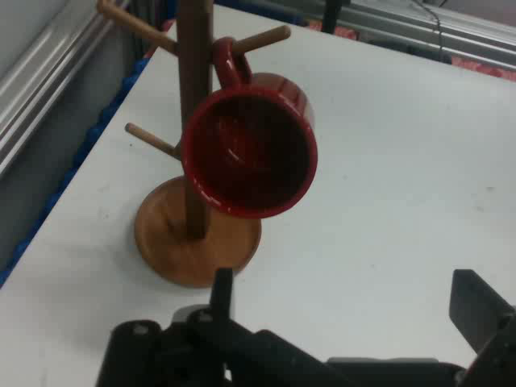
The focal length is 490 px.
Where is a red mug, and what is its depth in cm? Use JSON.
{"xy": [250, 147], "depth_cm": 42.5}
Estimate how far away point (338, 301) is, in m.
0.546
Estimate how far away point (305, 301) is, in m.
0.542
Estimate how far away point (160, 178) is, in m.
0.625
